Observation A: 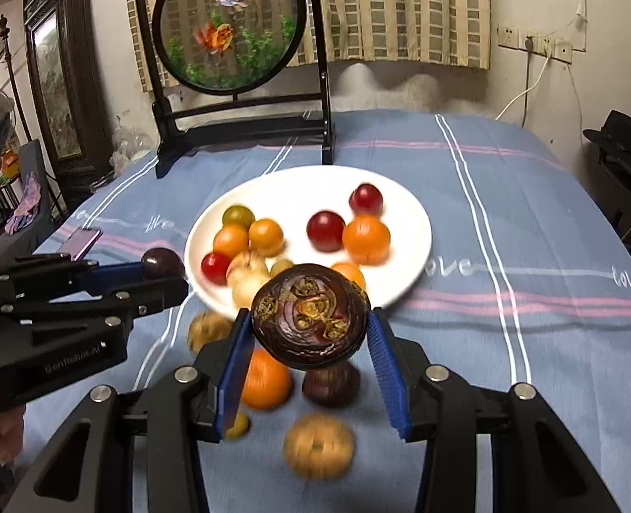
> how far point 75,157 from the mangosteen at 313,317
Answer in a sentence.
The distance is about 72.8 inches.
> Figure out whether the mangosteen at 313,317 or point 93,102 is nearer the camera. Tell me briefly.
Closer: the mangosteen at 313,317
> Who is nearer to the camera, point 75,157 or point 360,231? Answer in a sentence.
Point 360,231 is closest.
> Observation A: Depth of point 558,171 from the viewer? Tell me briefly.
Roughly 15.2 inches.
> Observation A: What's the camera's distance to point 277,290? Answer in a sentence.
That's 4.6 inches.
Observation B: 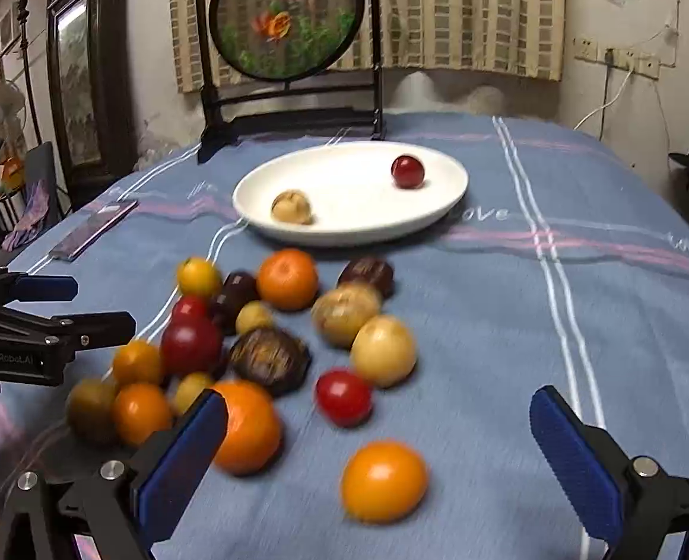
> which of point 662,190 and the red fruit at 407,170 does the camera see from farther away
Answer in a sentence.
That would be point 662,190.
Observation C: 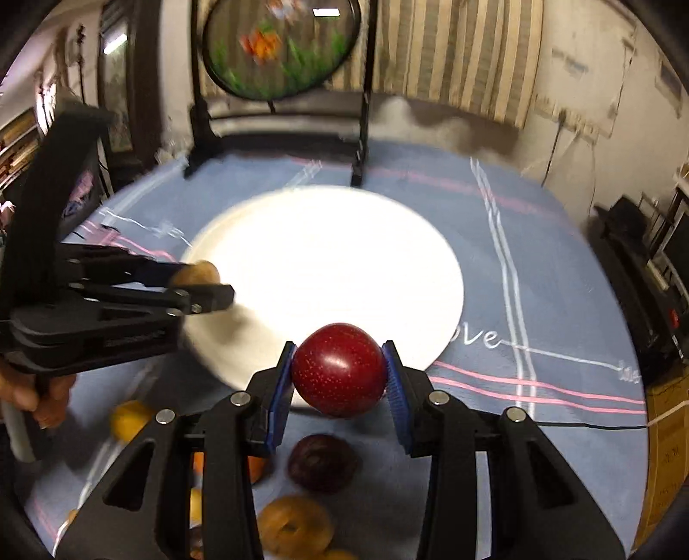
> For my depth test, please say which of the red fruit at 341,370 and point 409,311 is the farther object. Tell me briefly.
Point 409,311, I'd say.
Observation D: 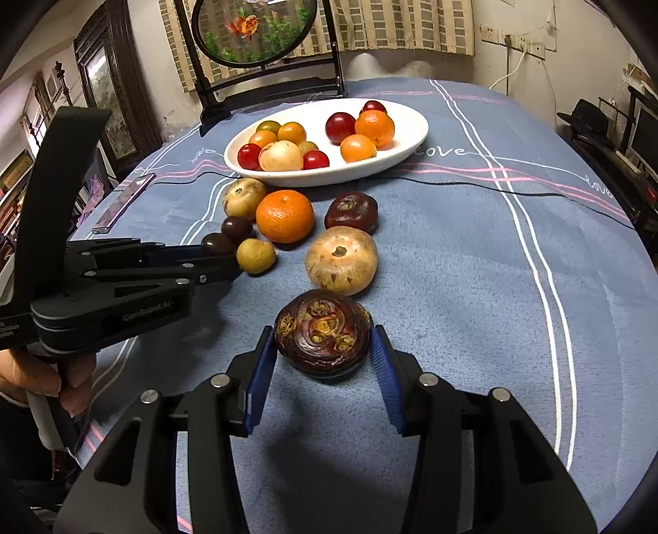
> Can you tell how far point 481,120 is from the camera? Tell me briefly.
About 11.4 inches from the camera.
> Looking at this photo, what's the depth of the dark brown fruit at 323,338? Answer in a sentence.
The depth is 4.2 inches.
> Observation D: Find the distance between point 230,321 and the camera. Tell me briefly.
Approximately 6.2 inches.
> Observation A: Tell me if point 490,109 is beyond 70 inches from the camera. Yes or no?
no
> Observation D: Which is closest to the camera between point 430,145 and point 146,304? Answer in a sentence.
Point 146,304 is closer.
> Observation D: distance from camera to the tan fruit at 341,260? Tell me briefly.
Approximately 5.6 inches.
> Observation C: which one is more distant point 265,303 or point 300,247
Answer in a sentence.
Point 300,247, it's more distant.
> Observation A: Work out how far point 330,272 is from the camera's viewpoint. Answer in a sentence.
The camera is 4.8 inches from point 330,272.
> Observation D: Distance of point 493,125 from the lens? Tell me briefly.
Approximately 11.0 inches.
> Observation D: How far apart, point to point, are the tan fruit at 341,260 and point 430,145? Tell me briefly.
Roughly 8.6 inches in a straight line.
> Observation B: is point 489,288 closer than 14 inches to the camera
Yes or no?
yes
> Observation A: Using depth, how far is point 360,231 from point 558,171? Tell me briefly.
About 16.2 inches.
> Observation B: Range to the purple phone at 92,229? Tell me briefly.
Around 17.0 inches.
